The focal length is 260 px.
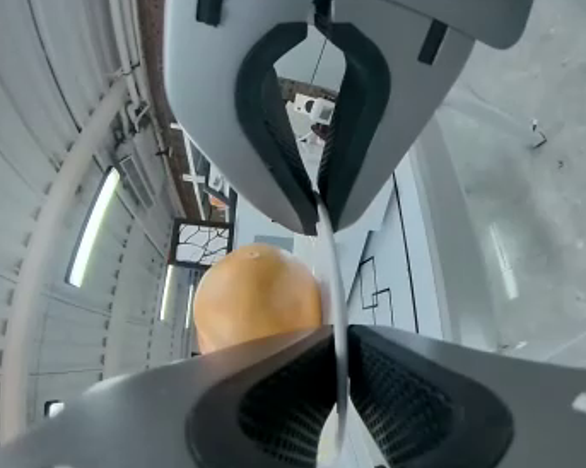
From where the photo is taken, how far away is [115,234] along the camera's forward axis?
323.2cm

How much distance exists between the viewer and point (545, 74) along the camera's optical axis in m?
0.600

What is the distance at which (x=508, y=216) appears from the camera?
83.8 centimetres

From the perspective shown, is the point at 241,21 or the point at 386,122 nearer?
the point at 241,21

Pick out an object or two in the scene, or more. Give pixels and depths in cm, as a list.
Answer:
- food (255, 298): 10.4 cm
- plate (342, 369): 8.3 cm

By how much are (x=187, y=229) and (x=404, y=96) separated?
1.857 ft

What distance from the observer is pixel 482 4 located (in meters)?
0.055

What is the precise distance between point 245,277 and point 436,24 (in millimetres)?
126

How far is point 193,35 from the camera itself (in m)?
0.074

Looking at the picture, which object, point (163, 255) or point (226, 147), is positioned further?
point (163, 255)

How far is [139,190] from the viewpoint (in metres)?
3.565

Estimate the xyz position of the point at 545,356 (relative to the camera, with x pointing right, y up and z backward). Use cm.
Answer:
(89.5, -49.0, -64.3)

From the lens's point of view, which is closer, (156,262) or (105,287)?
(105,287)

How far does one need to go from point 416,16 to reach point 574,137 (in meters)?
1.051

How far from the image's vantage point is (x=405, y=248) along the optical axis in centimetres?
37.3

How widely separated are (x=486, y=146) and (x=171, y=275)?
473.3cm

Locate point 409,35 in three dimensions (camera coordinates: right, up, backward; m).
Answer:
(0.041, 0.074, -0.073)

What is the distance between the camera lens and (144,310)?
3.900 m
